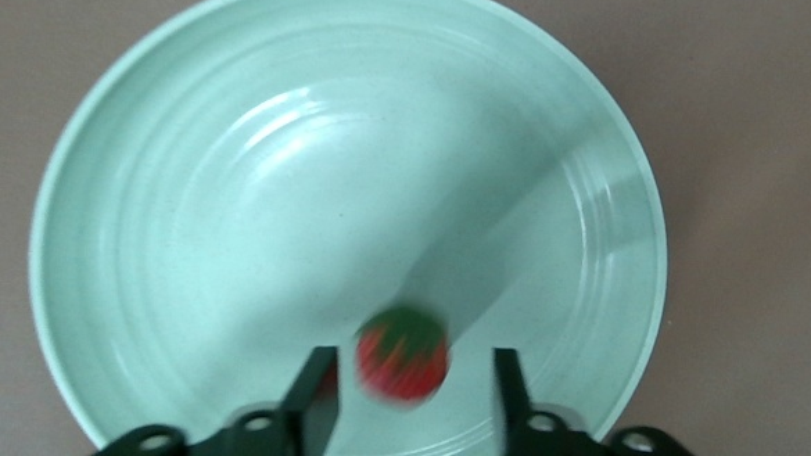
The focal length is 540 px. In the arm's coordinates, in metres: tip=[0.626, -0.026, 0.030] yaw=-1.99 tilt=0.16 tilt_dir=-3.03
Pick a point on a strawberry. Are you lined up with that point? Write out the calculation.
Strawberry: pixel (402, 358)
Going straight down, the gripper lands at: (413, 365)
Offset right in the image ≈ -0.003 m
Offset up in the image ≈ 0.002 m
Image right, in the arm's axes = (cos(yaw), sin(yaw)) = (cos(-1.99), sin(-1.99)) = (-0.407, -0.913)
Image up, in the arm's axes = (-sin(yaw), cos(yaw)) = (0.913, -0.407)
Move = offset right × image right + offset up × image up = -0.003 × (-0.407, -0.913) + 0.002 × (0.913, -0.407) = (0.003, 0.002) m
Target = tip + move = (0.626, -0.026) + (0.003, 0.002) = (0.629, -0.024) m
Length of the move = √(0.003² + 0.002²) = 0.004 m
Lined up (within 0.02 m)? 0.004 < 0.02, so yes
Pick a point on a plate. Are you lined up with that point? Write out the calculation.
Plate: pixel (327, 143)
Going straight down, the gripper lands at: (413, 365)
Offset right in the image ≈ -0.026 m
Offset up in the image ≈ 0.068 m
Image right, in the arm's axes = (cos(yaw), sin(yaw)) = (cos(-1.99), sin(-1.99)) = (-0.407, -0.913)
Image up, in the arm's axes = (-sin(yaw), cos(yaw)) = (0.913, -0.407)
Move = offset right × image right + offset up × image up = -0.026 × (-0.407, -0.913) + 0.068 × (0.913, -0.407) = (0.073, -0.004) m
Target = tip + move = (0.626, -0.026) + (0.073, -0.004) = (0.699, -0.030) m
Length of the move = √(0.073² + (-0.004)²) = 0.073 m
Lined up (within 0.02 m)? 0.073 ≥ 0.02, so no
